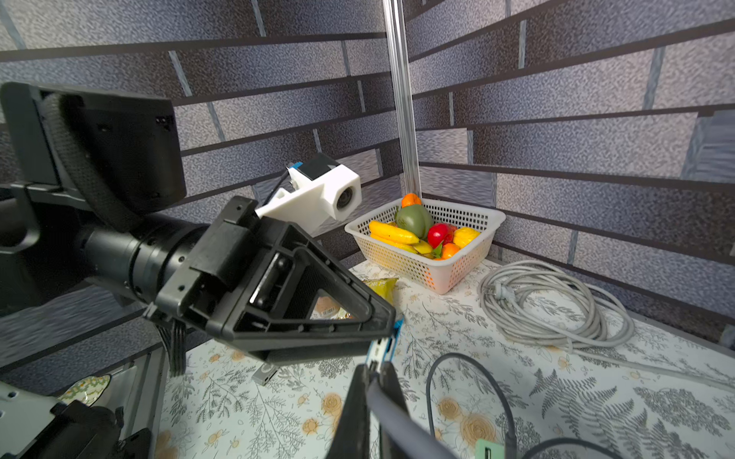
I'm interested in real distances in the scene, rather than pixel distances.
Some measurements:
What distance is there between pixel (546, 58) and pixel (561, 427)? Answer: That's roughly 538 mm.
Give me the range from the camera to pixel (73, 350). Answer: Depth: 507 mm.
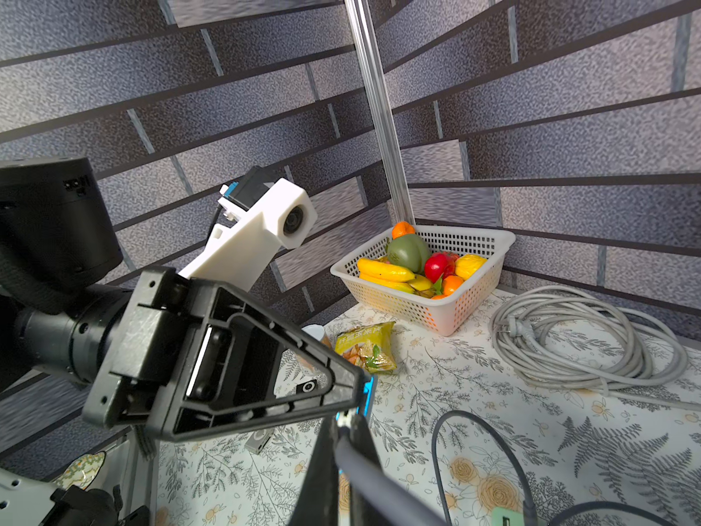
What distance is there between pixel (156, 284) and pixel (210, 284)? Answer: That's roughly 24 mm.
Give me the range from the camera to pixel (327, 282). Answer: Depth: 778 mm.
